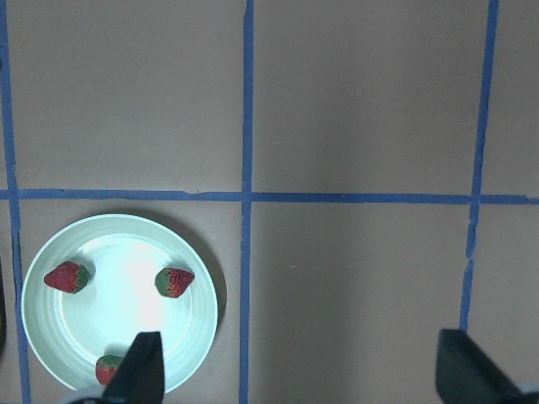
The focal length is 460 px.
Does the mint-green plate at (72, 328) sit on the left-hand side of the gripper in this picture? Yes.
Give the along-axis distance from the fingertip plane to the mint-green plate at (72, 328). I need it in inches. 11.8in.
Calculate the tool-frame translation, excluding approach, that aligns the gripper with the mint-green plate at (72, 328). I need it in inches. Left 8.8in and down 5.0in.
